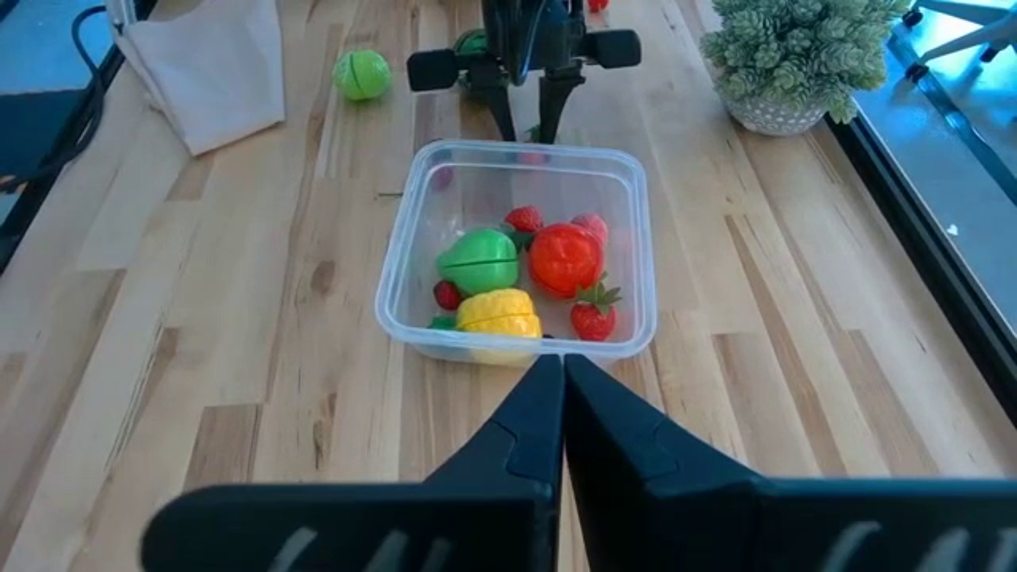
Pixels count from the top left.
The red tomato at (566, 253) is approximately 0.055m in width.
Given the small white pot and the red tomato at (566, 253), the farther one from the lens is the small white pot.
